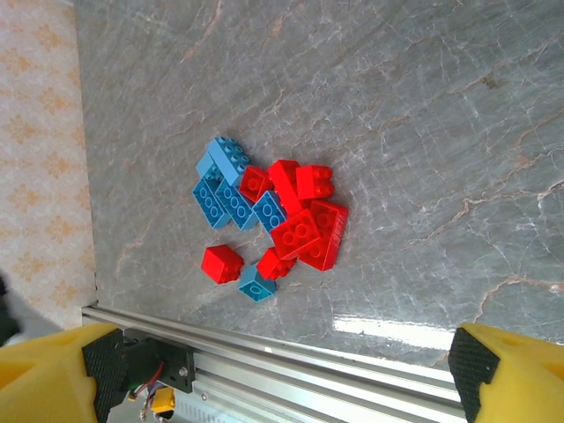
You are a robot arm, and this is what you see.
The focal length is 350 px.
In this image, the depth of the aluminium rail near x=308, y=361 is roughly 0.383 m.
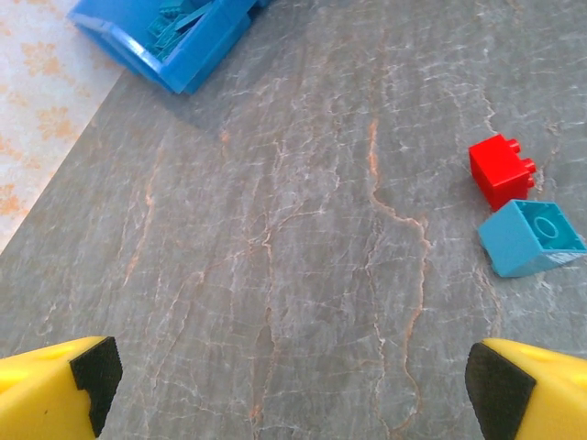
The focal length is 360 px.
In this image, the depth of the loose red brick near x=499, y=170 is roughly 0.199 m.
